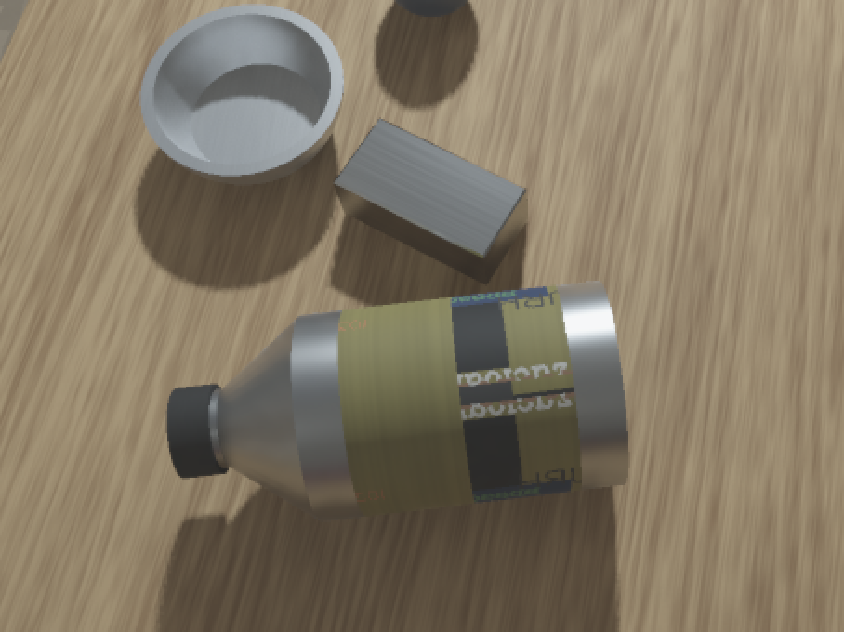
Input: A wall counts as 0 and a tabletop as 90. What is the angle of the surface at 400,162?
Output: 90°
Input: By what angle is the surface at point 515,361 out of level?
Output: 2°
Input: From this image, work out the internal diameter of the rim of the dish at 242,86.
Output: 6.9 centimetres
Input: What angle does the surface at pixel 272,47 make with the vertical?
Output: 27°
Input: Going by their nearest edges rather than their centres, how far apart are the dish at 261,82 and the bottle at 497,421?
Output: 6.8 centimetres
